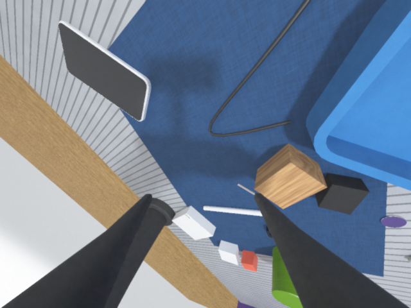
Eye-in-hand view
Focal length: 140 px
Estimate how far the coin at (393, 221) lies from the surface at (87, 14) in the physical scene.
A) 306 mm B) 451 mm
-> B
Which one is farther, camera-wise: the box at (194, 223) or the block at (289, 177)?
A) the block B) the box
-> B
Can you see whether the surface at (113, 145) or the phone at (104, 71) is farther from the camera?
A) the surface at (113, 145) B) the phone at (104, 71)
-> A
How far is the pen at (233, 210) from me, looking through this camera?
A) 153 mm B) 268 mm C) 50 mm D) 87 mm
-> B
